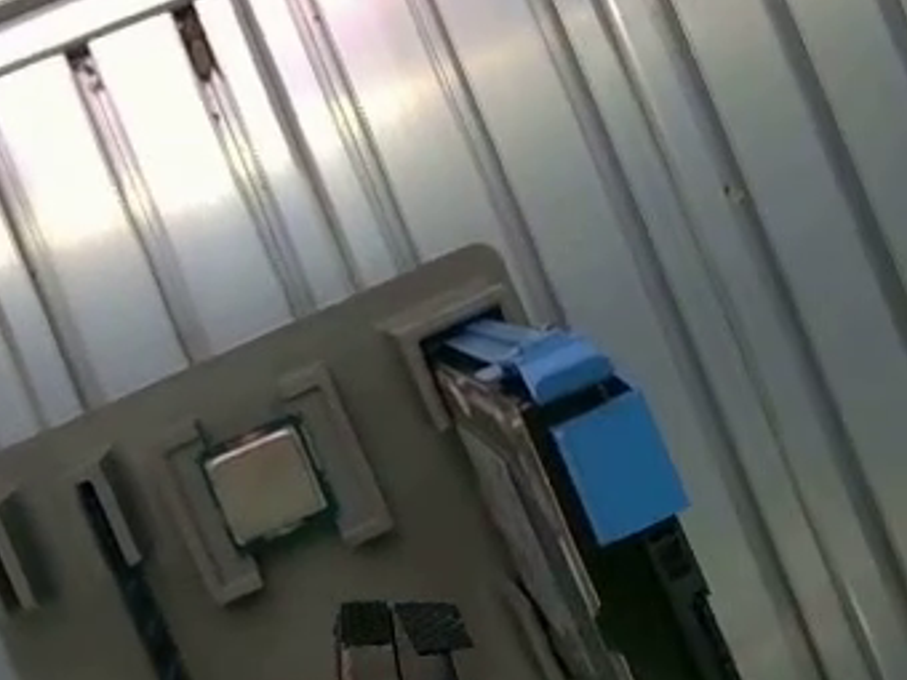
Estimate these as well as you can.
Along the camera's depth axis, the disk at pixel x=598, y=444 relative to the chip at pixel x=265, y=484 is closer.
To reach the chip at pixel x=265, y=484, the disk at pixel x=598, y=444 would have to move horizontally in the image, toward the left.
